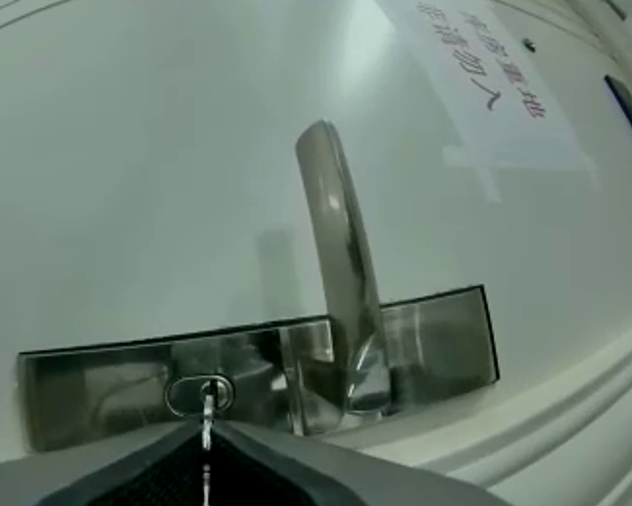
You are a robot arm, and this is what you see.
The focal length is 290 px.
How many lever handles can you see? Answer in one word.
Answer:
One
Distance of the lock plate seen at 94,384 from the lens? Give it in meters.
Answer:
0.125m.
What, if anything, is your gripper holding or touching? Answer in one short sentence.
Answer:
Your gripper appears to be holding a key that is in the keyhole.
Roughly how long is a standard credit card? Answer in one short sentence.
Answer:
A standard credit card is about 8.6 centimetres long.
What distance separates the lock plate seen at 94,384 from the spot at 236,195? Give it in meters.
Answer:
0.151m.
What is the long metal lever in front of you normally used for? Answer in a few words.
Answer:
Opening a door
